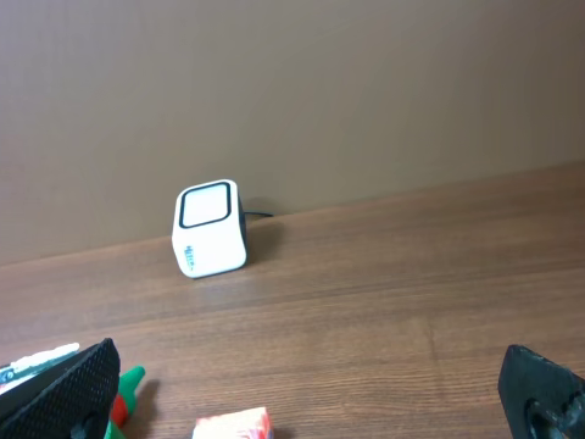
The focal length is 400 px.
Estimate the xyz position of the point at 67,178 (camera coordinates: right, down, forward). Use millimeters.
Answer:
(-362, -66, 650)

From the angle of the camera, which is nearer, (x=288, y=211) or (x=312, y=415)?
(x=312, y=415)

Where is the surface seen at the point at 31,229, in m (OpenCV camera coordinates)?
(-0.451, 0.018, 0.698)

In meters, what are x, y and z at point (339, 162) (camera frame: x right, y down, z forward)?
(0.072, -0.087, 0.604)

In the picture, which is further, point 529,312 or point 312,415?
point 529,312

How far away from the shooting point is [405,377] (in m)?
0.308

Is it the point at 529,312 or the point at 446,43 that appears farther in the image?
the point at 446,43

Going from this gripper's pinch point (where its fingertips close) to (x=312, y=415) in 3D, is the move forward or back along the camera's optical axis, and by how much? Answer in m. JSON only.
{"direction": "forward", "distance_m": 0.203}

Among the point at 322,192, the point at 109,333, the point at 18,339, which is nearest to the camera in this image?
the point at 109,333

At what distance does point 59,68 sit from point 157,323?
397 mm

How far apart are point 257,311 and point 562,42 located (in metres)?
0.527

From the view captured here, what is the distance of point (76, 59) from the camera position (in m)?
0.566

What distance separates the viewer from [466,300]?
1.207 ft

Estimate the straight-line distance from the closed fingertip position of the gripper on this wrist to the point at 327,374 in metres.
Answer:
0.253

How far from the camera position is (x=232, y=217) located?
515 millimetres

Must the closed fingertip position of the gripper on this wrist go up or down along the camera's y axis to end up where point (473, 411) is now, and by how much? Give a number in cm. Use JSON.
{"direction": "down", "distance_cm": 9.9}

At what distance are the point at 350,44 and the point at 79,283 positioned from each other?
51.7 centimetres

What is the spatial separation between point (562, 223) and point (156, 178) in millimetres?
569

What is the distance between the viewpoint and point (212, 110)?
584mm

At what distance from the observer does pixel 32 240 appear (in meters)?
0.708

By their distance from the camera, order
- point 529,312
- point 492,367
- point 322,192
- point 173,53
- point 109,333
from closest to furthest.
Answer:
point 492,367, point 529,312, point 109,333, point 173,53, point 322,192

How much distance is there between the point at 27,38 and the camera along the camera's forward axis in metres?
0.558

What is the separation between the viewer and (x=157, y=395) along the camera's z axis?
354mm

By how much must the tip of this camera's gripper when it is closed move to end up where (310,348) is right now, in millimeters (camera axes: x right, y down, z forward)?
(13, 83, 268)

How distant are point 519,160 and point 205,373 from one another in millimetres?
529

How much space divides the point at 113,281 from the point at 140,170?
0.177 m

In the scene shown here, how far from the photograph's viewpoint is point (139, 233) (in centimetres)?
68.5
